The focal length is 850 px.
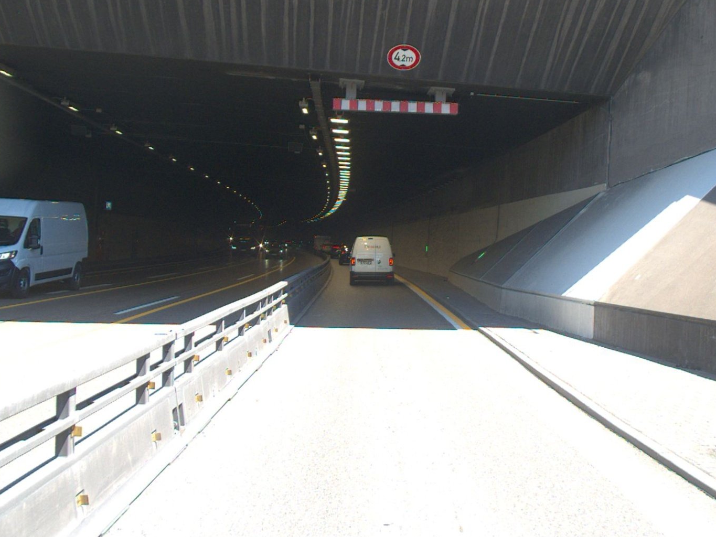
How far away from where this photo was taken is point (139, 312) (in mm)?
18391

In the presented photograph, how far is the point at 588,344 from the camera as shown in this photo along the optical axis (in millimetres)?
13378

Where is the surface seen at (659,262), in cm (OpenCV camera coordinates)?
(495, -9, 1375)

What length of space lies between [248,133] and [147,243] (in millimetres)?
40118

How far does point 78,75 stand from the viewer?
2152 centimetres

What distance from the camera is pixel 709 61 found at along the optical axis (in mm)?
16400

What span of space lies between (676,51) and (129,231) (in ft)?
163

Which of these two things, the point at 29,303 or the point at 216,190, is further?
the point at 216,190

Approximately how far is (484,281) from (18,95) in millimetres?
14506

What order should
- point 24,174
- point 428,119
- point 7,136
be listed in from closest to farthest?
point 428,119 → point 7,136 → point 24,174

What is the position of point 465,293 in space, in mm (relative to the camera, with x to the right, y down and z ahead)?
(3378, 750, 26561)

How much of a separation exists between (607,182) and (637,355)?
8135 millimetres

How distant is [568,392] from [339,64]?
11.5m

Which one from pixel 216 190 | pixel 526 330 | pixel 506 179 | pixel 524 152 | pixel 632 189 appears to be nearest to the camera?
pixel 526 330

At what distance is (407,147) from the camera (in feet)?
101

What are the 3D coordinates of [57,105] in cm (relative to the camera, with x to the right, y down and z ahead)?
(-894, -465, 2547)

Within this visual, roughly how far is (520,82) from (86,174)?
119ft

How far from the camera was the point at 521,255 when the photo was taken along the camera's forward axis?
71.6 feet

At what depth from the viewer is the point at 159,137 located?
3312cm

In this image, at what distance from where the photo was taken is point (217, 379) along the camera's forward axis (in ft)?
27.1

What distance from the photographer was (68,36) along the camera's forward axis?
18.5 metres

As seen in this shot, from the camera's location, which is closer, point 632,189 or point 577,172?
point 632,189

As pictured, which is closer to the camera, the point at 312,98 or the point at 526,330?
the point at 526,330
